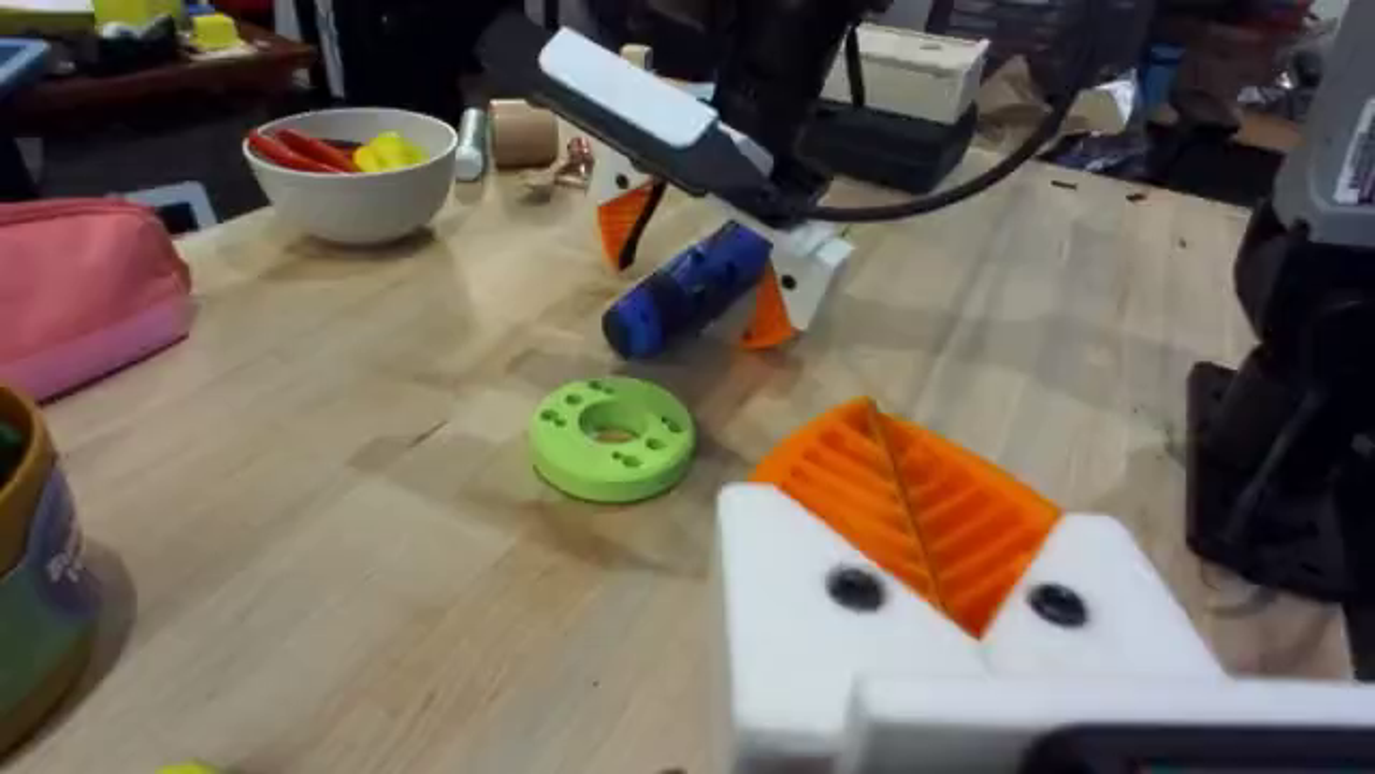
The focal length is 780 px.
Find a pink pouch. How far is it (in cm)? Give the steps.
Location: (93, 269)
Edge pixels: (96, 201), (96, 377)
Apparent span = 377 - 201 = 176 px
Physical span ≈ 10.4 cm
Depth = focal length × physical span / apparent span = 780 × 10.4 / 176 = 46.1 cm
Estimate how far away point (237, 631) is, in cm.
32.6
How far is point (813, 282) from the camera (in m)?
0.467
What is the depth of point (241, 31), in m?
1.485
